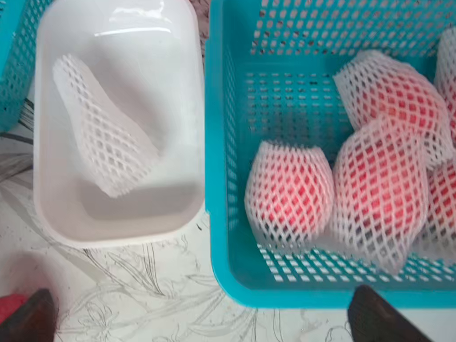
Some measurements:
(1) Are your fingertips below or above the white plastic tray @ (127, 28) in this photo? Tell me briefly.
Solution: In the photo, the fingertips are below the white plastic tray @ (127, 28).
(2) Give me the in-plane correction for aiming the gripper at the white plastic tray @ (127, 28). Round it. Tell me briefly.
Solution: Jog 0.09 m to the left and 0.03 m up.
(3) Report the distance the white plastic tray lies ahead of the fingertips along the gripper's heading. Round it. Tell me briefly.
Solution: About 0.32 m along the axis.
